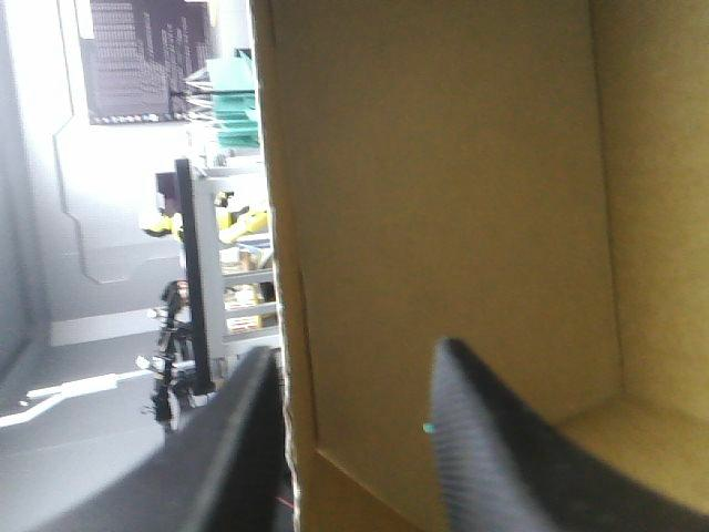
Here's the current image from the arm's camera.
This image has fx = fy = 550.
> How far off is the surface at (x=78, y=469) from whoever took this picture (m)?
3.78 m
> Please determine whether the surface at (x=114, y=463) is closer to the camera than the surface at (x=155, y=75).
yes
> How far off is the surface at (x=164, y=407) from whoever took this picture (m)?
2.52 m
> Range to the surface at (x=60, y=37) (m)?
4.36 m
